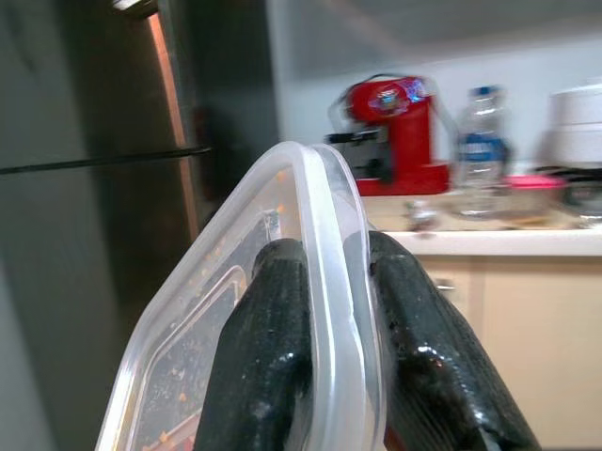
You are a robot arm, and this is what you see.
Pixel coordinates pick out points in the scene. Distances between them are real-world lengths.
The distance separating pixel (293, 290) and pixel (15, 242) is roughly 102.7 cm.
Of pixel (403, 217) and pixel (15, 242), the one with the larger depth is pixel (15, 242).
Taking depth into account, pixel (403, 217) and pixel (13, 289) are 88.8 cm apart.
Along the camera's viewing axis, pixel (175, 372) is 18.6 cm out.
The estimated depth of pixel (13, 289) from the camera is 87.3 cm.
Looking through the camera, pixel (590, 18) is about 87.1 cm away.
